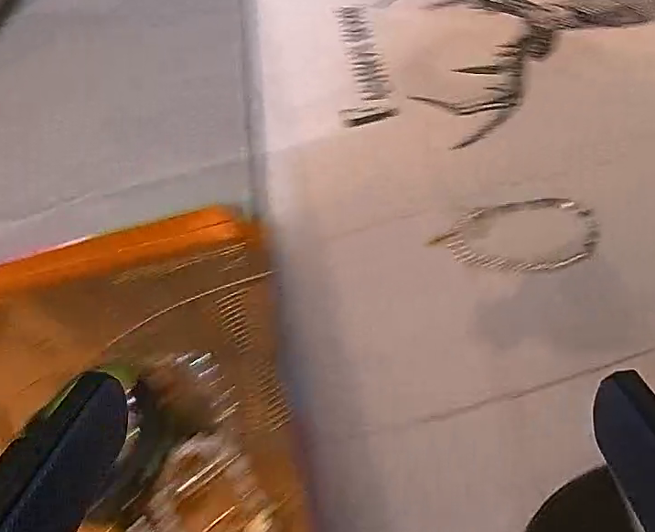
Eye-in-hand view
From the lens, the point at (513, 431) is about 19.9 cm away.
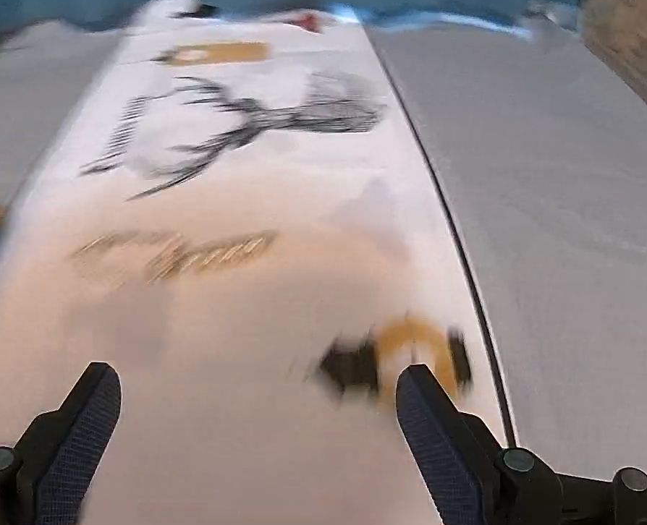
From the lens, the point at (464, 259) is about 26.2 cm away.
